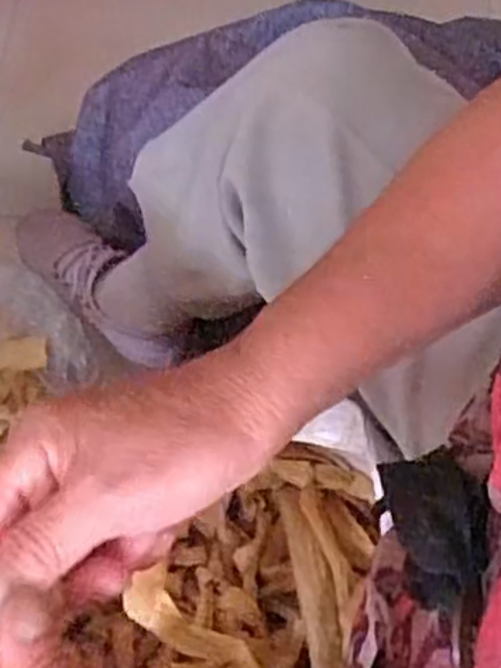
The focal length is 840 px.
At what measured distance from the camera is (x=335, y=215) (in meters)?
0.474

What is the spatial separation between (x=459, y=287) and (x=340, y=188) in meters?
0.151

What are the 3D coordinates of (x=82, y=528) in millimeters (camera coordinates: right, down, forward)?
(-55, 63, 281)

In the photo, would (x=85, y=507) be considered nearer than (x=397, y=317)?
Yes

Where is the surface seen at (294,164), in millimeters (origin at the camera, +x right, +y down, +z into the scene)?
(24, -94, 462)

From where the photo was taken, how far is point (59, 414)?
299 mm

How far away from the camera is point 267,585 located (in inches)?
24.11

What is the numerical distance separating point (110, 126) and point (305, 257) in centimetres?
36.2

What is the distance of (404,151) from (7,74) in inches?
28.46

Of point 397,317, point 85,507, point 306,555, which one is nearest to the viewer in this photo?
point 85,507

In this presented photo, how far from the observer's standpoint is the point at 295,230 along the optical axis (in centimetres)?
48.9

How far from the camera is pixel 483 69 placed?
2.192 ft

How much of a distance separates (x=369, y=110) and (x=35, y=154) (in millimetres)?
577

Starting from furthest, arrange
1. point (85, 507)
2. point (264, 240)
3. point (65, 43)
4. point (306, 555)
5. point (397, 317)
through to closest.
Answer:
point (65, 43), point (306, 555), point (264, 240), point (397, 317), point (85, 507)

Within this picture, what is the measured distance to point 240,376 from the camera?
0.990 feet

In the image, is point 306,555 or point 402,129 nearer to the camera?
point 402,129

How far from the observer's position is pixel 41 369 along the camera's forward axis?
76.5 cm

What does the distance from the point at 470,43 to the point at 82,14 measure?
0.558 meters

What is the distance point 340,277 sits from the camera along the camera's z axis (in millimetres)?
317

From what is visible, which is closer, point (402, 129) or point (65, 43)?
point (402, 129)

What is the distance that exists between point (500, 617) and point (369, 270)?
4.83 inches

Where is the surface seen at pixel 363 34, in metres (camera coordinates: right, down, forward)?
(0.065, -0.171, 0.467)

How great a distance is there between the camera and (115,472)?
281mm
